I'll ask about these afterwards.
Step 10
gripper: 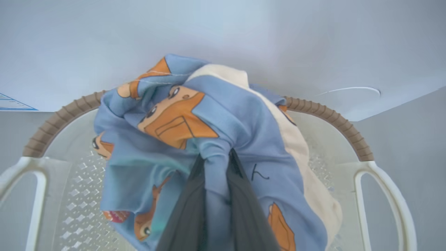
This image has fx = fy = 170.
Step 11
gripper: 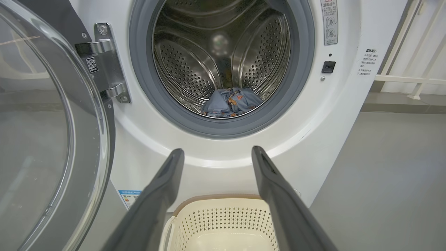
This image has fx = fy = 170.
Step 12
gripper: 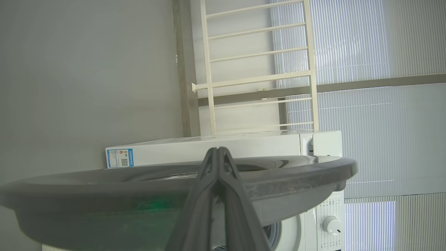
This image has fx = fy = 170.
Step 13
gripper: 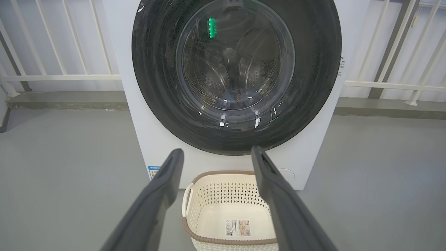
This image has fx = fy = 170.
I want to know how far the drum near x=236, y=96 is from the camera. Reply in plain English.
The depth is 48.1 centimeters.
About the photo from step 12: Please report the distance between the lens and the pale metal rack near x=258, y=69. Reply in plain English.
It's roughly 119.6 centimeters from the lens.
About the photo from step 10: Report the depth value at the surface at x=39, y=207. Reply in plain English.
Around 12.2 centimeters.
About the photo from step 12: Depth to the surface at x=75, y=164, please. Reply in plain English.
Somewhere near 51.7 centimeters.
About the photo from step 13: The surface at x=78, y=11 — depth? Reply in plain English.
97.6 centimeters.
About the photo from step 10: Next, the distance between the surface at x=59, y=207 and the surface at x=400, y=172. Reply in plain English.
I'd say 48.8 centimeters.
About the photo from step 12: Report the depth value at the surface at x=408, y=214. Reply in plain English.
It's roughly 106.2 centimeters from the lens.
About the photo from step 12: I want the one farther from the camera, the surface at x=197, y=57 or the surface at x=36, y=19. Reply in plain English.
The surface at x=197, y=57, by depth.
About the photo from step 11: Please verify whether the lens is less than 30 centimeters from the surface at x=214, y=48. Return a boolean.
false
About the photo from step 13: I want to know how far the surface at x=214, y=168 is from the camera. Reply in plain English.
The camera is 58.1 centimeters from the surface at x=214, y=168.
